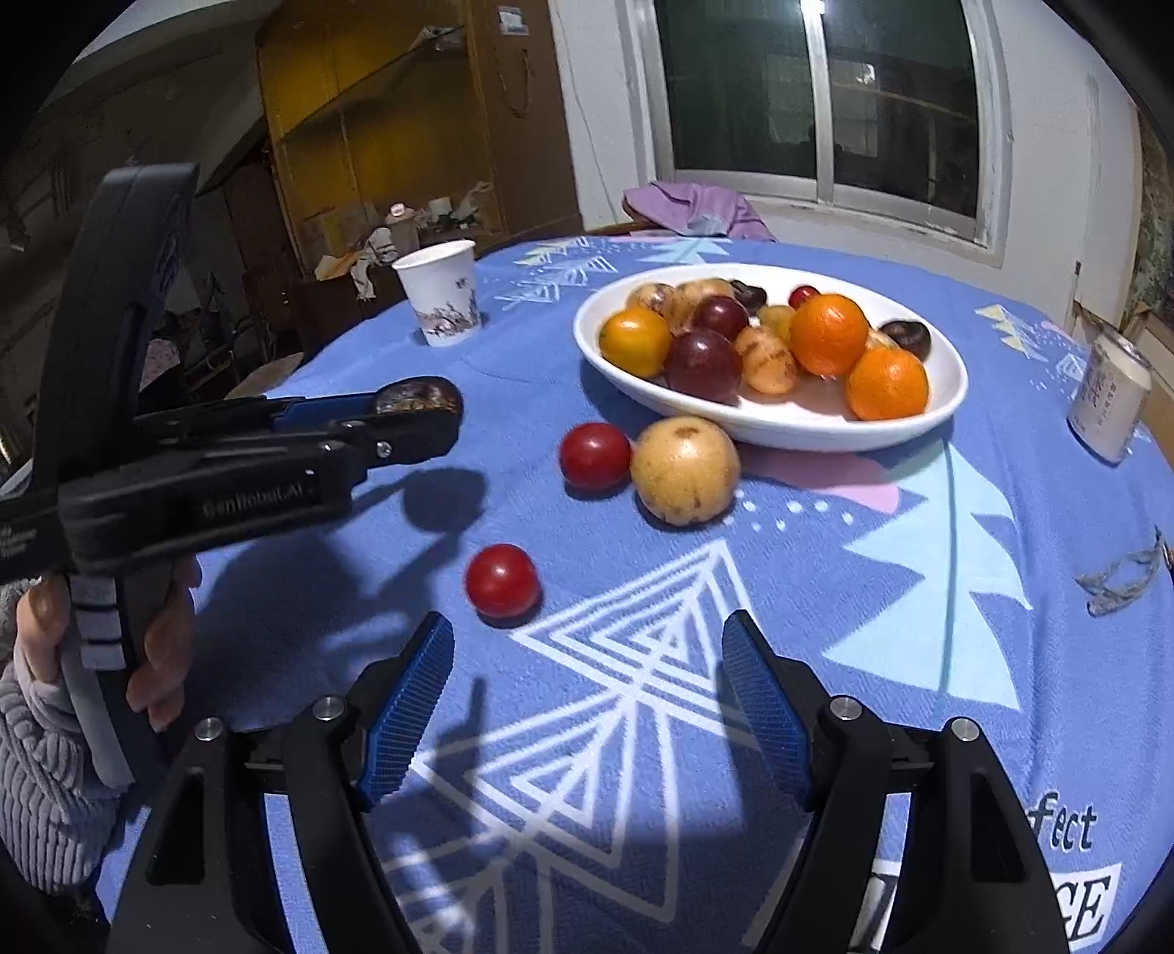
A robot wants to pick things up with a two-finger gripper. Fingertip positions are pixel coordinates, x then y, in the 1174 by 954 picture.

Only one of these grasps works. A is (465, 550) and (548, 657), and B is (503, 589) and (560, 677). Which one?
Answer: A

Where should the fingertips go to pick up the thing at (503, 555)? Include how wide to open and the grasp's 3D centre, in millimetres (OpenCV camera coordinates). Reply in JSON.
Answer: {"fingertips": [[449, 580], [571, 612]], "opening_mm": 53, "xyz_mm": [-31, 35, 164]}

